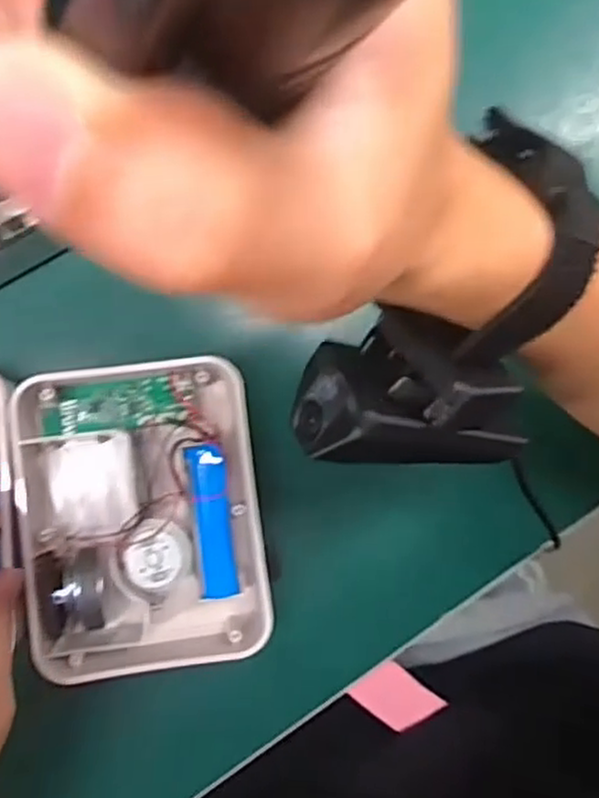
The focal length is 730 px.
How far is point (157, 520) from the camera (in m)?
0.31
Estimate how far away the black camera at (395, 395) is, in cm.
21.0
